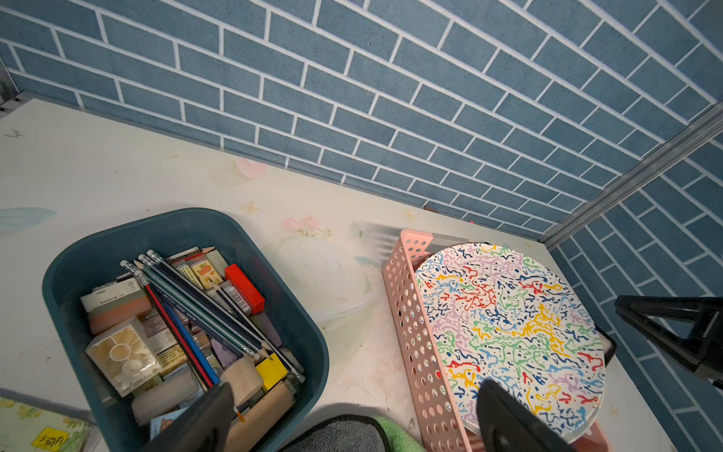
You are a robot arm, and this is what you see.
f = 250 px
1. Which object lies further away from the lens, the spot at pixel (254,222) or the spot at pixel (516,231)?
spot at pixel (516,231)
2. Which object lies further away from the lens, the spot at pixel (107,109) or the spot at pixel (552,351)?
spot at pixel (107,109)
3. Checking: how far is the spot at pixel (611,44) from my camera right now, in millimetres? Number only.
397
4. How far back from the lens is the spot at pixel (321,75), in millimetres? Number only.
397
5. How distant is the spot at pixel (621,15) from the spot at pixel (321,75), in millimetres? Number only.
449
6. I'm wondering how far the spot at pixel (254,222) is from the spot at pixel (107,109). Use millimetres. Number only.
294
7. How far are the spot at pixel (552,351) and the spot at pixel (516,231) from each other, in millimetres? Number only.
485
